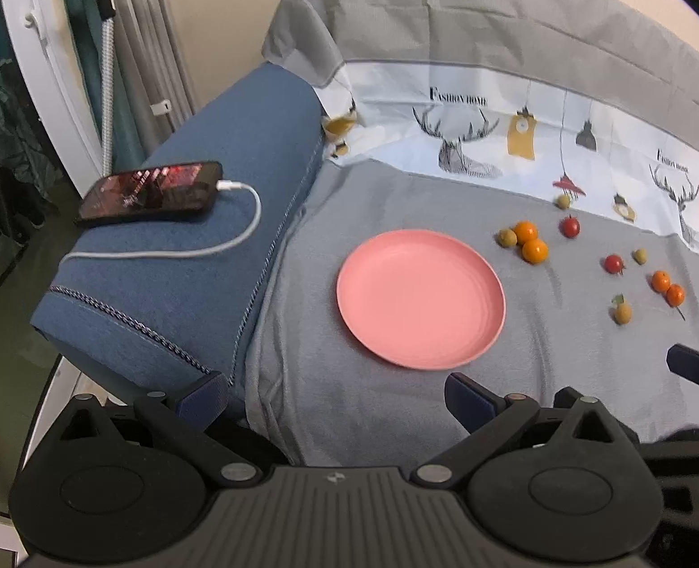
Looking through the camera, the empty pink plate seen at (421, 299) is about 39.4 cm away.
In this image, the depth of the phone seen at (152, 194) is roughly 27.6 cm.
The Euclidean distance from the empty pink plate seen at (421, 299) to the point at (195, 364) measures 26.3 cm.
The z-distance from the camera to the point at (195, 364) is 24.6 cm.
The distance from the camera to the point at (126, 321) is 21.3 cm.
Depth-wise, of the point at (351, 265) and the point at (71, 168), the nearer is the point at (351, 265).
The estimated distance from the point at (71, 168) to the phone seen at (152, 194) is 82.9 cm.
